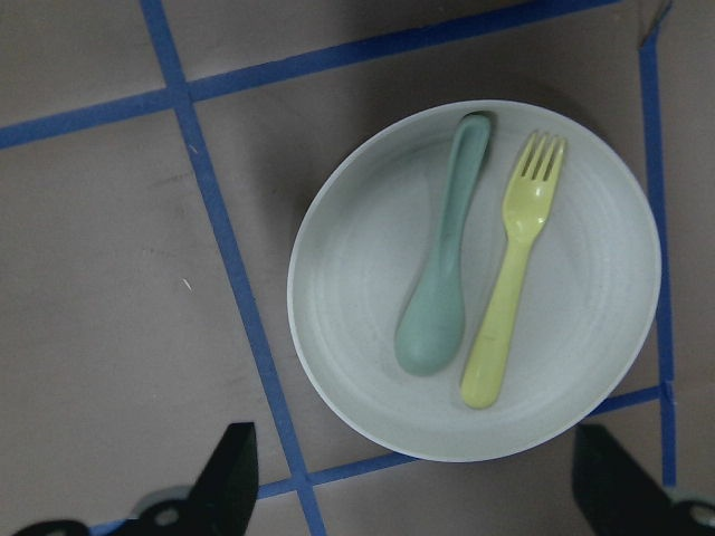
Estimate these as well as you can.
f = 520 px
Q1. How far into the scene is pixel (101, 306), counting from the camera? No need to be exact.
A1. 0.29 m

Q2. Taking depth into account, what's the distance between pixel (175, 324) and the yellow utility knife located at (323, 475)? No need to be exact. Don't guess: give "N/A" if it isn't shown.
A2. N/A

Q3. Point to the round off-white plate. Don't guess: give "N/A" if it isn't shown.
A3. (359, 279)

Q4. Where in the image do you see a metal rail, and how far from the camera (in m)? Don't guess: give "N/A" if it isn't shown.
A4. N/A

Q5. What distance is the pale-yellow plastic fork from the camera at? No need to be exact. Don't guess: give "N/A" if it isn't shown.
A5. 0.29 m

